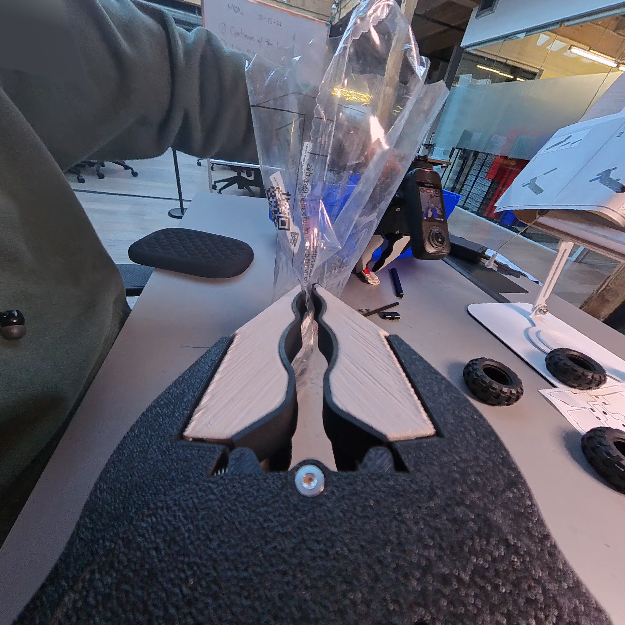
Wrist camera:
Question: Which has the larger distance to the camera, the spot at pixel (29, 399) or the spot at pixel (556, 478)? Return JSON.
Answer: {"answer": "spot at pixel (556, 478)"}

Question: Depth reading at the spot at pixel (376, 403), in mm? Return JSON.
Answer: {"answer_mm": 72}

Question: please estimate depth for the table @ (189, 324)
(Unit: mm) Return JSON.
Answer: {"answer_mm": 308}

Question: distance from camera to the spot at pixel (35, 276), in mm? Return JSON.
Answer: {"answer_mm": 222}

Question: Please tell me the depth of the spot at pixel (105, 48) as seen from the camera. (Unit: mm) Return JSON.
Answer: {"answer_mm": 253}

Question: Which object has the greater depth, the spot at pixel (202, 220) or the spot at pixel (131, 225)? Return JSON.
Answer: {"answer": "spot at pixel (131, 225)"}

